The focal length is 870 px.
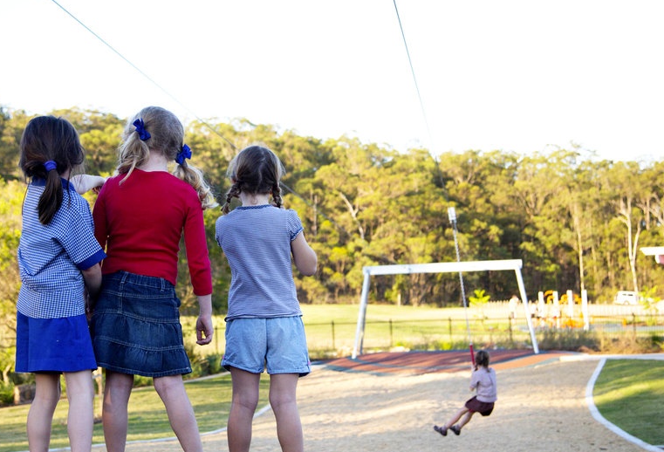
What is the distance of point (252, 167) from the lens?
4023 millimetres

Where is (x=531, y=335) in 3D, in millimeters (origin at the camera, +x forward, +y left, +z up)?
(22133, -5084, -2789)

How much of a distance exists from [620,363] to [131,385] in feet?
56.3

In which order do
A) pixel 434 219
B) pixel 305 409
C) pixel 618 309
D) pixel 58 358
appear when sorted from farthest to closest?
1. pixel 434 219
2. pixel 618 309
3. pixel 305 409
4. pixel 58 358

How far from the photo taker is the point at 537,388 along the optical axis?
16940mm

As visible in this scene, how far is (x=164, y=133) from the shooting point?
3.83 m

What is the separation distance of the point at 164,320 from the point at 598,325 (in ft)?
98.4

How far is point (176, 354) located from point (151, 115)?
1.06 meters

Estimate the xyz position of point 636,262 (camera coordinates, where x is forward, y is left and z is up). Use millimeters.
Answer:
(55184, -19228, -2295)

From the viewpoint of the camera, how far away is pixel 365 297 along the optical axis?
23.6 metres

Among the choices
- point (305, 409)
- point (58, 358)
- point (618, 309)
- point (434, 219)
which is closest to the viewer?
point (58, 358)

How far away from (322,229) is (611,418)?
4375cm

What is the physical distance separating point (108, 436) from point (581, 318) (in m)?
30.4

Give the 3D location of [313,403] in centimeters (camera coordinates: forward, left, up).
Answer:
(1677, 36, -345)

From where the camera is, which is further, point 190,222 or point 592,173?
point 592,173

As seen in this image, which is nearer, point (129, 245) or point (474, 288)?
point (129, 245)

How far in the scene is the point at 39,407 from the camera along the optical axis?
3540 millimetres

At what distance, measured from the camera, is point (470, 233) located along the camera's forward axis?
185ft

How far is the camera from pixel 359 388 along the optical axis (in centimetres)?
1854

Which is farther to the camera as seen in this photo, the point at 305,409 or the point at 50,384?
the point at 305,409

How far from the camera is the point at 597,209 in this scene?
5722cm

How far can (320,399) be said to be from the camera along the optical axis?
1733 centimetres

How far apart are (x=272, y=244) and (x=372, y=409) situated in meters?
12.1
